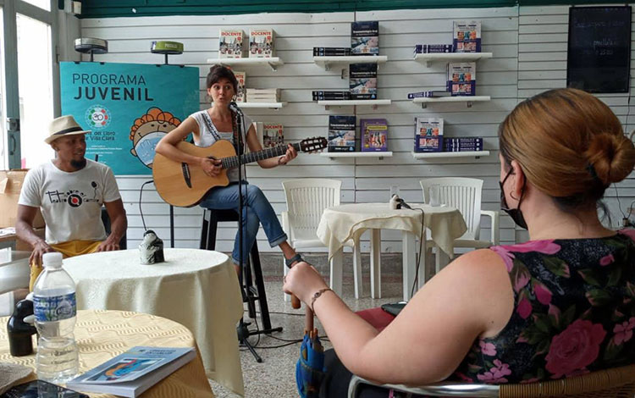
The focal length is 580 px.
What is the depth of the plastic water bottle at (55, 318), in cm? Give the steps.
Edges: (52, 252), (60, 385)
Physical span ~ 28.3 cm
Span in pixels = sqrt((60 - 52)**2 + (385 - 252)**2) = 133 px
Distance from the camera = focal length * physical span / span in pixels = 580 * 28.3 / 133 = 123.4 cm
